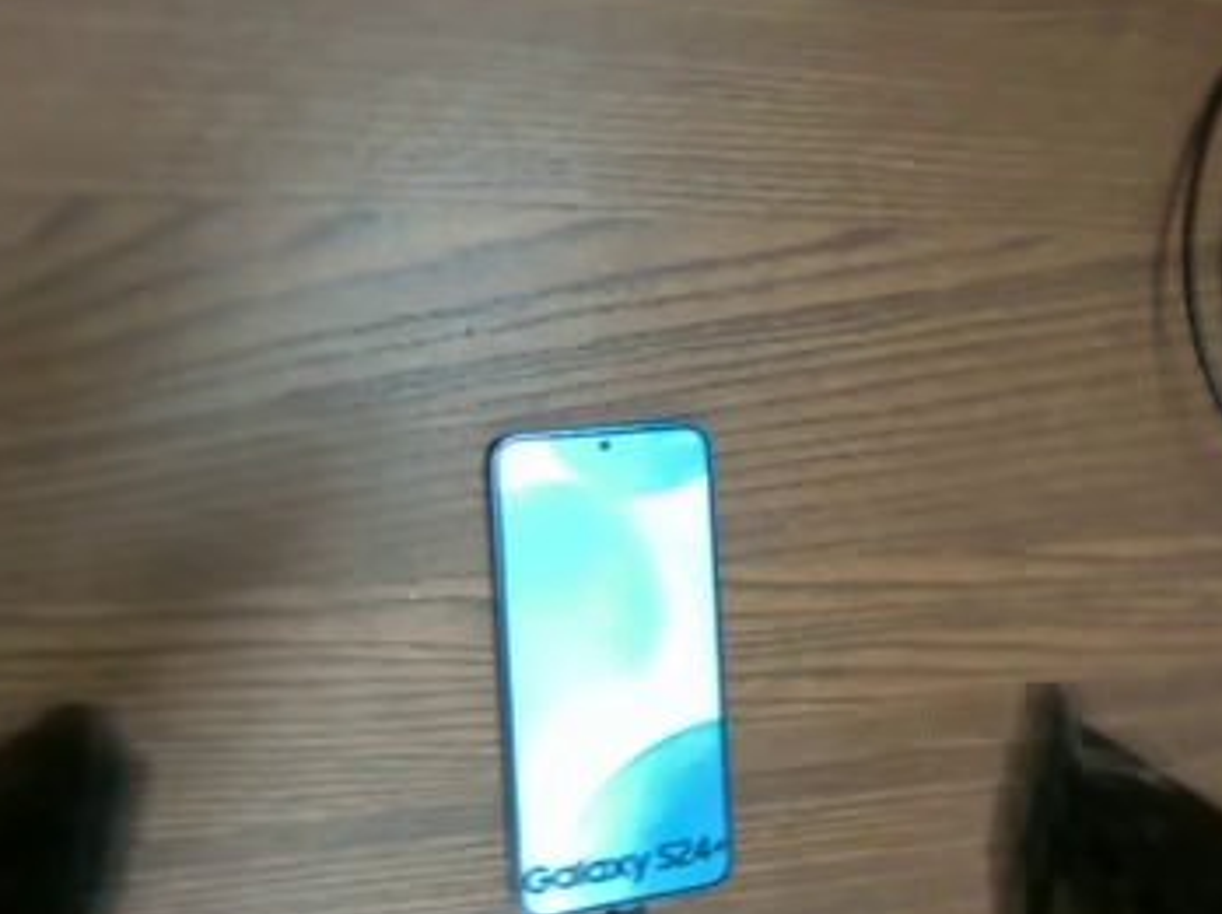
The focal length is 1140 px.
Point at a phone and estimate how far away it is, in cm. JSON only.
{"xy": [603, 495], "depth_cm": 37.3}
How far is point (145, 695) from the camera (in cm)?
34.0
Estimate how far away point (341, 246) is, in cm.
35.9
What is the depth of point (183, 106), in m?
0.346
